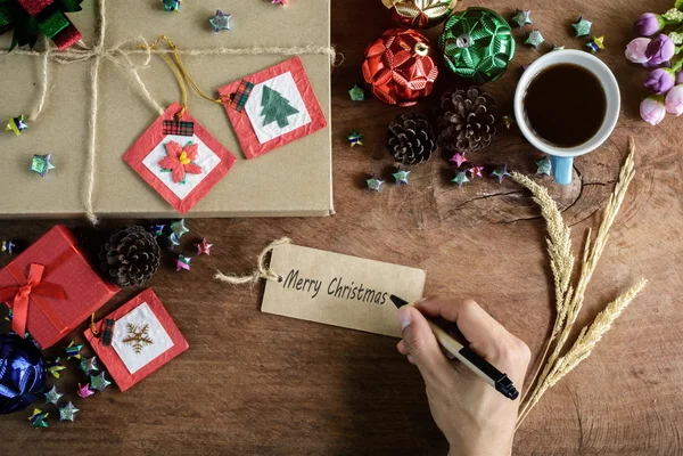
Prompt: If I'm looking through this camera, how far away is the green ornament with glitter at pixel (x=477, y=45) in centimetres? A rough figure will do.
Response: 67 centimetres

Prompt: Check whether the distance from the camera to the black marker pen is below 100 centimetres.
Response: yes

Prompt: What distance is the white coffee mug from the camera at in centimetres? A rough figure will do.
Response: 68 centimetres

Prompt: camera to the brown paper tag at pixel (x=339, y=288) distance pls
Measure in centimetres. A rough figure will do.
Response: 73 centimetres

Prompt: How far into the scene is the red ornament with glitter at pixel (x=400, y=67), counting from the camera in centimetres? A rough figure will do.
Response: 67 centimetres

Prompt: Quick check: how far is point (x=398, y=60) from the green ornament with glitter at pixel (x=477, y=45) in centimetres? A rough figure will do.
Response: 7 centimetres

Prompt: Determine the distance from the brown paper tag at pixel (x=339, y=288) to the red ornament with glitter at pixel (x=400, y=67). Measure in centimetres. A rough figure will do.
Response: 20 centimetres

Prompt: Find the distance between point (x=398, y=60) and the camera. Measure in centimetres. A rough figure will do.
Response: 67 centimetres

